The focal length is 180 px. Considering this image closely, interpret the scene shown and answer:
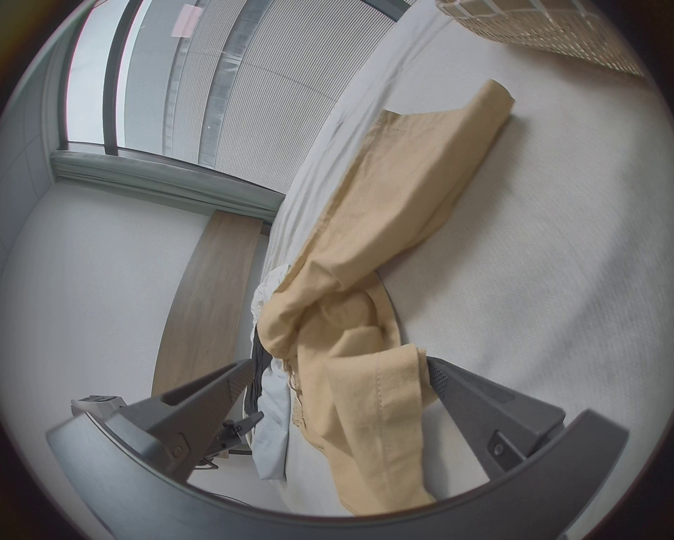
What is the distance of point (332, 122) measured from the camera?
604 mm

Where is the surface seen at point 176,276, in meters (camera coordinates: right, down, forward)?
(-0.981, 0.034, 0.903)

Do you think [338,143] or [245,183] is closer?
[338,143]

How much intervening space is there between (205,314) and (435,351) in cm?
106.5

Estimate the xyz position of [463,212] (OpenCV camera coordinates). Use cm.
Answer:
(9.2, -4.2, 11.2)

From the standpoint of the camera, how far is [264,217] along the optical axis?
4.293 ft

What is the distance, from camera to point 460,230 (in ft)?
0.370

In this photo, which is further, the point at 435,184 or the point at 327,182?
the point at 327,182

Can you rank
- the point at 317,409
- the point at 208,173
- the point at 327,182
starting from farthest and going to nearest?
1. the point at 208,173
2. the point at 327,182
3. the point at 317,409

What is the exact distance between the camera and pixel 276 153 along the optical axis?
104.1 cm

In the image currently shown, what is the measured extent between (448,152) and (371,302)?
14.0cm

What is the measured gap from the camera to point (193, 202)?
1.080m

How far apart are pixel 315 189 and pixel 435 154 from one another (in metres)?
0.428

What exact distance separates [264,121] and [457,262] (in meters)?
1.286

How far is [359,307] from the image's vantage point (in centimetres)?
17.6

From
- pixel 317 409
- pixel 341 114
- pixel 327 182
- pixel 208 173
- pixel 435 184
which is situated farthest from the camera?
pixel 208 173

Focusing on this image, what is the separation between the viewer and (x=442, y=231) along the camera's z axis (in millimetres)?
126

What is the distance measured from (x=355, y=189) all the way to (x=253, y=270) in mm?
1065

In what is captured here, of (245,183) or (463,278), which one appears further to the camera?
(245,183)

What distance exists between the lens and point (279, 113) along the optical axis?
842 mm

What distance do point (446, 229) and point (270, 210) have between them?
1.339 m

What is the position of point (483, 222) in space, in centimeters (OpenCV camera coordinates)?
(9.8, -3.2, 9.8)

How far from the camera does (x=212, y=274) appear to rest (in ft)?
3.148
